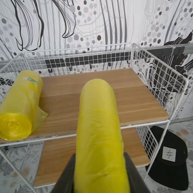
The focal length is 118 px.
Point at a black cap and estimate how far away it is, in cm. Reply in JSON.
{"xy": [167, 159], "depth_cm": 49.7}
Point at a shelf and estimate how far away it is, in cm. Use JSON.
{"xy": [128, 98], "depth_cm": 24.9}
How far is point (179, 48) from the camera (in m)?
0.447
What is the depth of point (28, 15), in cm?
35.8
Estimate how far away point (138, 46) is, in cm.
45.2
